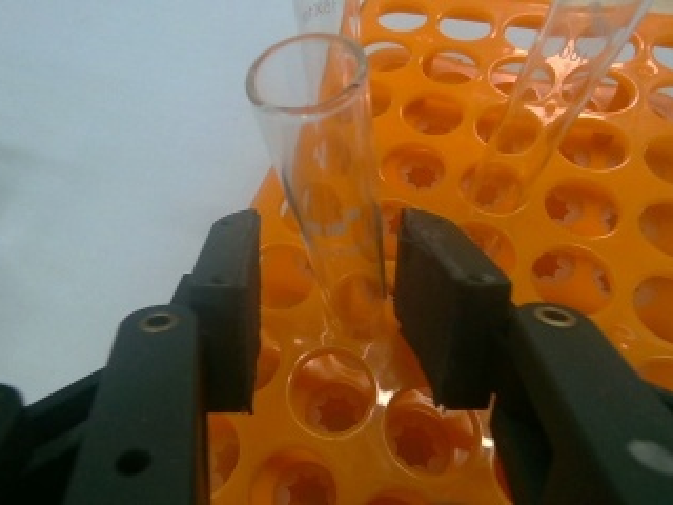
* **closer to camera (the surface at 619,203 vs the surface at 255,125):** The surface at 619,203
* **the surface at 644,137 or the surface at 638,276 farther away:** The surface at 644,137
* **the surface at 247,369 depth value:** 7.5 cm
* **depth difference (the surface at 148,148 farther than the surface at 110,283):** 3.4 cm
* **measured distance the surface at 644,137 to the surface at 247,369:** 12.9 cm
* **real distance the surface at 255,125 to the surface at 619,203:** 14.9 cm
